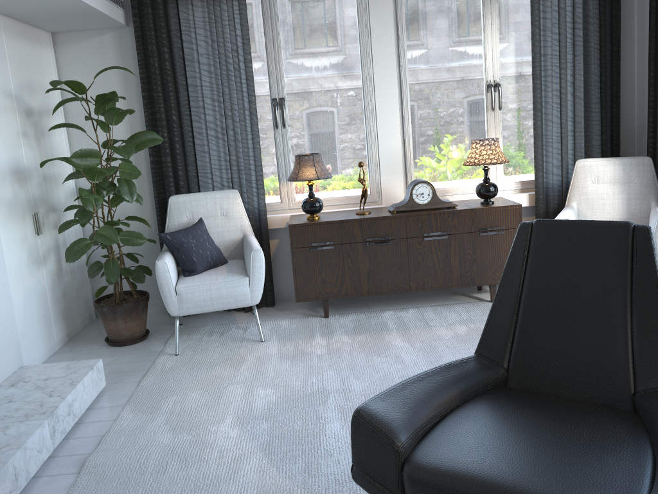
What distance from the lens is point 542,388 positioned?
1.67 m

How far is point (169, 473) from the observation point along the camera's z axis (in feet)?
6.57

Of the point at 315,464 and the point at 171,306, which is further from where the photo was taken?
the point at 171,306

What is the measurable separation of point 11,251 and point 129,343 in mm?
821

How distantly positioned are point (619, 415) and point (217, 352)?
83.6 inches

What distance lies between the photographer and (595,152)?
368cm

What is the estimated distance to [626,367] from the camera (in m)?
1.53

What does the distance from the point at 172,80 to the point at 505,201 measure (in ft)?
7.26

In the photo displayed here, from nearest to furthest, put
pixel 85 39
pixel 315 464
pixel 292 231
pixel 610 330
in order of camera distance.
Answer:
pixel 610 330, pixel 315 464, pixel 292 231, pixel 85 39

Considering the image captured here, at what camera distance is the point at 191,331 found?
3.47m

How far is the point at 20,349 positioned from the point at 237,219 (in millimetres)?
1390

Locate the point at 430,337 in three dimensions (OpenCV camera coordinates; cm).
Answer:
(55, 61, 306)

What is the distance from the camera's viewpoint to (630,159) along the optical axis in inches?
138

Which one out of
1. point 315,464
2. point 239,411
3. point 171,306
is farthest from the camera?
point 171,306

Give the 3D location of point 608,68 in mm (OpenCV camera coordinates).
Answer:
(1810, -1008, 3692)

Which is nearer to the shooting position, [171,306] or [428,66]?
[171,306]

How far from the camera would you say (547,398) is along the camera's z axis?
5.30ft

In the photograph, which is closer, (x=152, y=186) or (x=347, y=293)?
(x=347, y=293)

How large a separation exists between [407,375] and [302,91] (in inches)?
79.0

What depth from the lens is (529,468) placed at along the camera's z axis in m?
1.27

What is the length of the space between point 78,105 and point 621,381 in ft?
11.3

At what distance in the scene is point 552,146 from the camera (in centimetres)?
371

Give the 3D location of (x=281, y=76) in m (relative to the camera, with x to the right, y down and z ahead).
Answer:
(-0.31, -0.96, 3.70)
